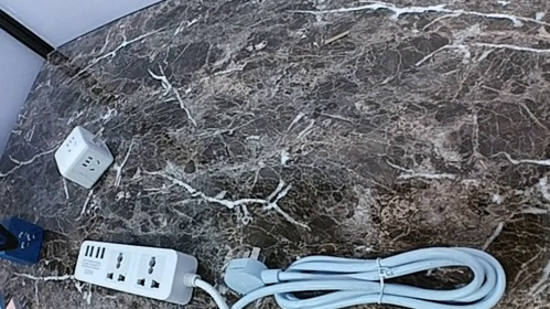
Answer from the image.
What is the depth value of the blue cube socket near (29, 234) (cm)? Roughly is fine. Leave out the unit. 52
What is the depth value of the white socket block near (83, 157) (cm)? Roughly is fine. Leave out the unit. 47
What is the depth value of the white power strip near (143, 272) (cm)? Roughly is fine. Leave out the unit. 36
How wide is the white power strip near (143, 272) where the fingers would close on it (cm)? Roughly is fine. Leave out the unit. 5
How far are the blue cube socket near (29, 234) and the white socket block near (83, 157) from each other (cm)? Roughly is fine. Leave out the unit. 17
